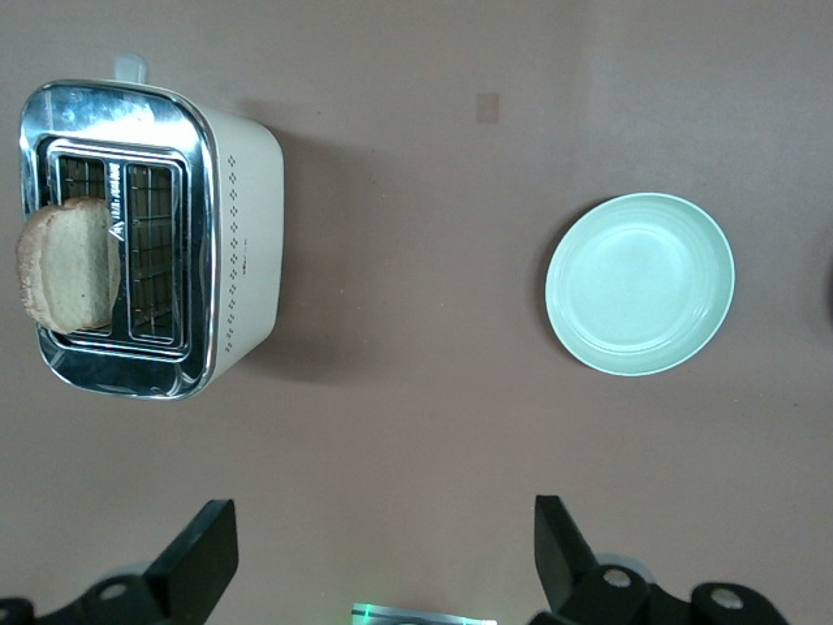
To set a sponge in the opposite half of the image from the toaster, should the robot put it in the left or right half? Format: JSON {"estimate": "right"}
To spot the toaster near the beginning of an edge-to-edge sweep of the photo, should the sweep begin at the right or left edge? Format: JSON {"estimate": "left"}
